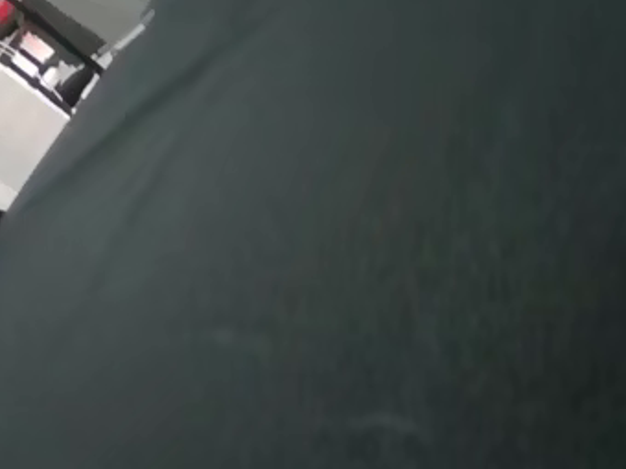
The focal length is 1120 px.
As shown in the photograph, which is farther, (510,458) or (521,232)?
(521,232)

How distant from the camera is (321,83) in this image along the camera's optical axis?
0.368m

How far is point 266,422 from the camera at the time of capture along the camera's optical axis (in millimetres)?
241

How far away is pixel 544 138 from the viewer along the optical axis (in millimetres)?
227

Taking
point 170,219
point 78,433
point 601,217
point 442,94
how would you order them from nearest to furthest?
1. point 601,217
2. point 442,94
3. point 78,433
4. point 170,219

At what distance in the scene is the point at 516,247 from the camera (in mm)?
209

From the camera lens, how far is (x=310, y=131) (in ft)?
1.129

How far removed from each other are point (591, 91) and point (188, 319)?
14.2 centimetres

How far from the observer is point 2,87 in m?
2.674

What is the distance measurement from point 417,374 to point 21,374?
251 mm

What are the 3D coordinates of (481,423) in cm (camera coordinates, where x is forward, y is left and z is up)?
(18.3, -2.7, -3.1)

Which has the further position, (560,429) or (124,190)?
(124,190)

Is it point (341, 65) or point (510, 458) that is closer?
point (510, 458)

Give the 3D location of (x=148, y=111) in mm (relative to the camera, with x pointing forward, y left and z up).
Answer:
(559, 82, 62)

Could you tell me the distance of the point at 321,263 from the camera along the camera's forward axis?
27.3 centimetres

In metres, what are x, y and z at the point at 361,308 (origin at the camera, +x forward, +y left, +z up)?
(0.241, -0.010, -0.016)

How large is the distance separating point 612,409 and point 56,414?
0.235 metres

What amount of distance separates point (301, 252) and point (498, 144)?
0.222 ft

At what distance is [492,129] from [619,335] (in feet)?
0.285

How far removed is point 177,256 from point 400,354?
16.2 cm

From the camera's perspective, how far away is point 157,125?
522 mm

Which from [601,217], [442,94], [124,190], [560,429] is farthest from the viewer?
[124,190]

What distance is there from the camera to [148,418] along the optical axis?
0.968 ft
